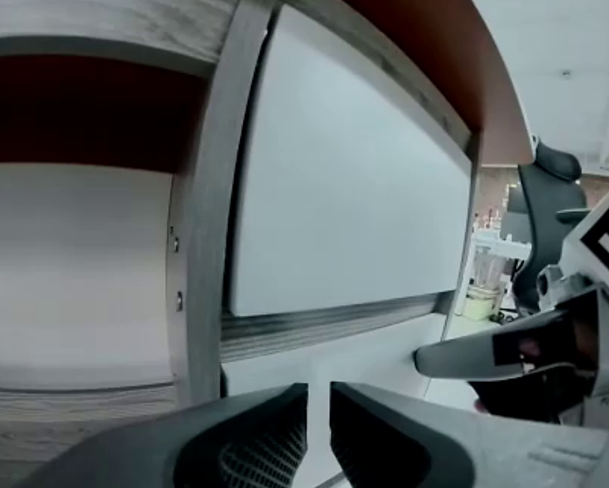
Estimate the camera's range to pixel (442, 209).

Approximately 14.9 cm

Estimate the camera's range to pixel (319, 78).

Approximately 8.1 cm

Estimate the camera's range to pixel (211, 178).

Approximately 7.8 cm

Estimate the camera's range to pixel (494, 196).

Approximately 402.7 cm

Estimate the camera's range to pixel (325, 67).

Approximately 8.3 cm

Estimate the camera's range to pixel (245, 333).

Approximately 10.4 cm

